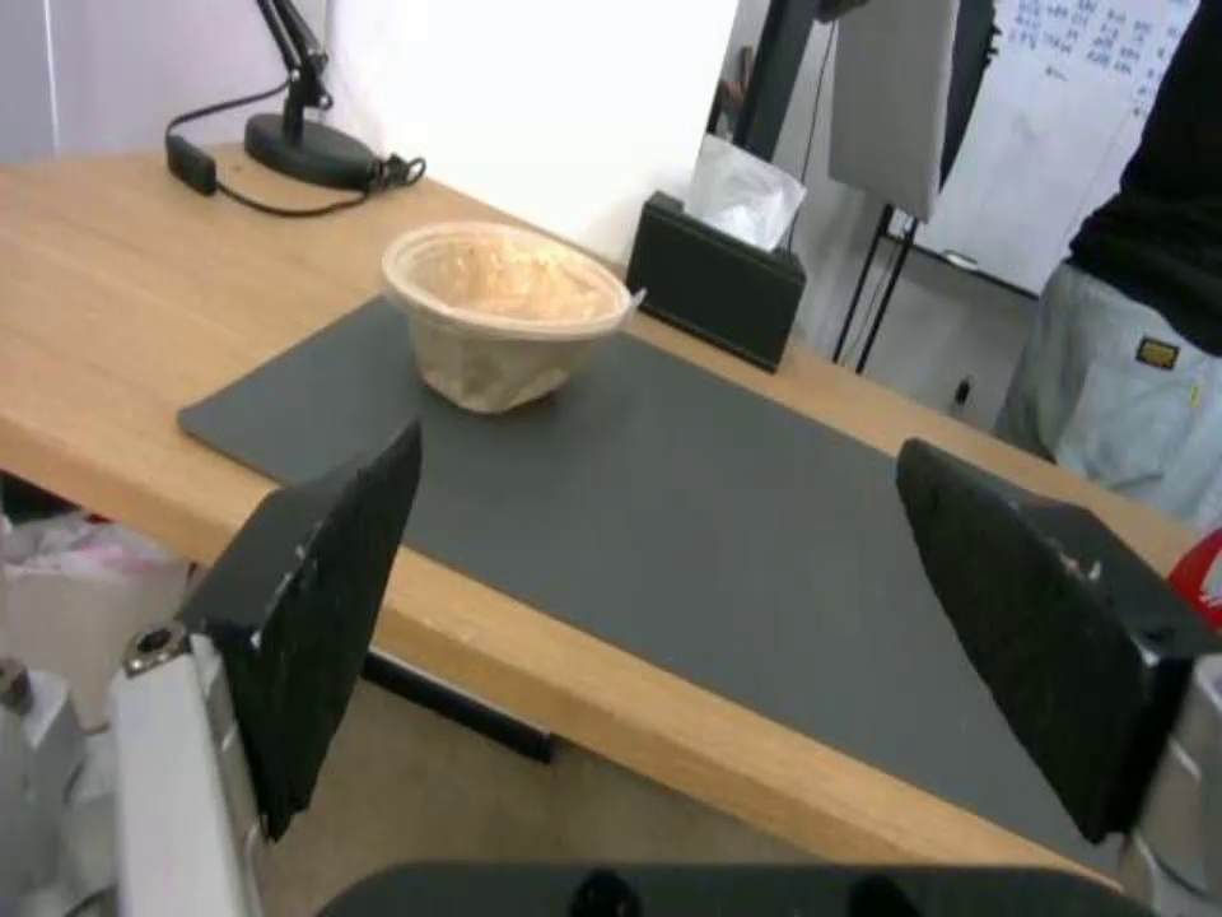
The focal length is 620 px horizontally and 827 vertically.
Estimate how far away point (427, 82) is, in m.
0.85
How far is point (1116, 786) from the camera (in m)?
0.08
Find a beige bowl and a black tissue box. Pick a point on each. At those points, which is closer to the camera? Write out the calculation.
Beige bowl: at (481, 345), depth ≈ 38.6 cm
Black tissue box: at (732, 294), depth ≈ 71.3 cm
Comparison: 38.6 < 71.3
Answer: beige bowl
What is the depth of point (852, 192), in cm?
274.3
